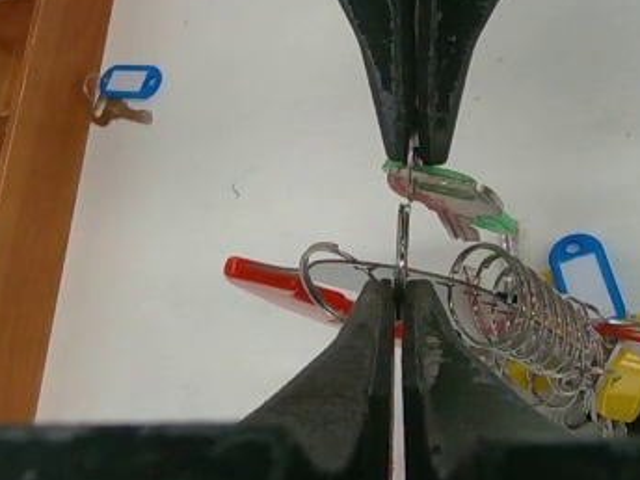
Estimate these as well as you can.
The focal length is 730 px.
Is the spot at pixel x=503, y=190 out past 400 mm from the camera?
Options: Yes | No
No
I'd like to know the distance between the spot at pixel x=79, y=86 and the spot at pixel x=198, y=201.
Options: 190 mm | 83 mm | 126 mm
126 mm
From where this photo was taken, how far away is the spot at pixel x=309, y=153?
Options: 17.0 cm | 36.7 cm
36.7 cm
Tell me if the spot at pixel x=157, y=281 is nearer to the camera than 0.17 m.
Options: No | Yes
No
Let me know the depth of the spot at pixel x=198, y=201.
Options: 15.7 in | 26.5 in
15.7 in
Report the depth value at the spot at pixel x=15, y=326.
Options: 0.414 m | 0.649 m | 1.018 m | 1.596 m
0.414 m
